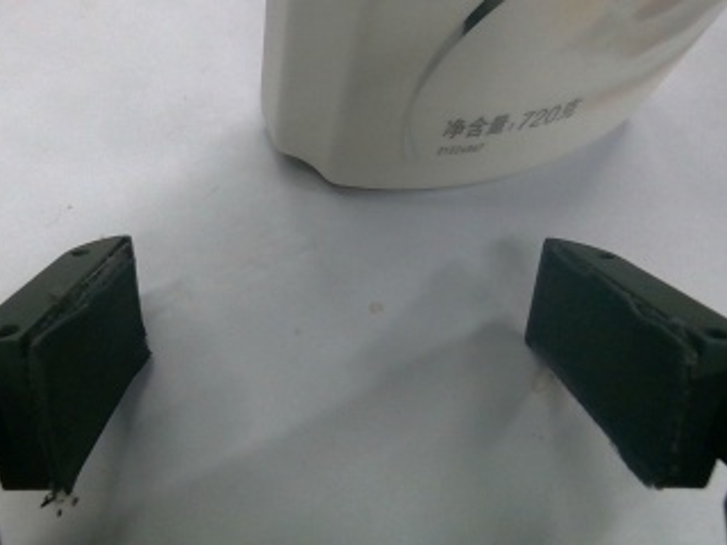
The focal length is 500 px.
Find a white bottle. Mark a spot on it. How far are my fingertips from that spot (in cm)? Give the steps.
Where the fingertips would meet: pixel (348, 281), depth ~ 11.2 cm
White bottle: pixel (430, 94), depth ~ 9.0 cm
Forward = object depth - fingertip depth = 9.0 - 11.2 = -2.2 cm
Right of the fingertips ~ 1.3 cm
Down from the fingertips ~ -3.5 cm
Distance = sqrt(forward**2 + right**2 + down**2) = sqrt((-2.2)**2 + 1.3**2 + (-3.5)**2) = 4.3 cm
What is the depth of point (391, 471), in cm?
9.5
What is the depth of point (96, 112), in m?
0.130
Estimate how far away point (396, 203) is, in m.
0.120
